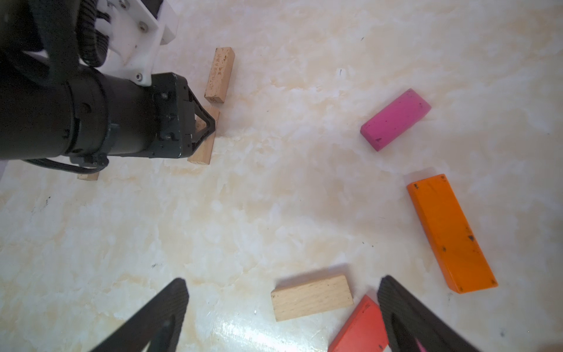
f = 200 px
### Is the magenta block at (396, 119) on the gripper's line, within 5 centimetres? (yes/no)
No

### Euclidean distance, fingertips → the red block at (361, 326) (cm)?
12.6 centimetres

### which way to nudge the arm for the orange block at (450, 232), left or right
Right

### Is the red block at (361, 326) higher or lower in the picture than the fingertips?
Lower

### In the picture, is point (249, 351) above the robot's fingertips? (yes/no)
No

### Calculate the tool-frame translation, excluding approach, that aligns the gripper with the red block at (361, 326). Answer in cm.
Right: 7.1 centimetres / down: 9.7 centimetres

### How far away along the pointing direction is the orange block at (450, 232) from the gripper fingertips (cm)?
6.9 centimetres

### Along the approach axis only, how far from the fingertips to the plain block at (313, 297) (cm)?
5.8 centimetres

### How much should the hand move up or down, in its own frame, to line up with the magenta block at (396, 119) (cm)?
Up: 4.7 centimetres

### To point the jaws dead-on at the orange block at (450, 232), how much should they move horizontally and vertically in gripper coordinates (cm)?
Right: 14.5 centimetres / down: 2.7 centimetres

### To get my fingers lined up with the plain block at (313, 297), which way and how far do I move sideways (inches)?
Right: 1.2 inches

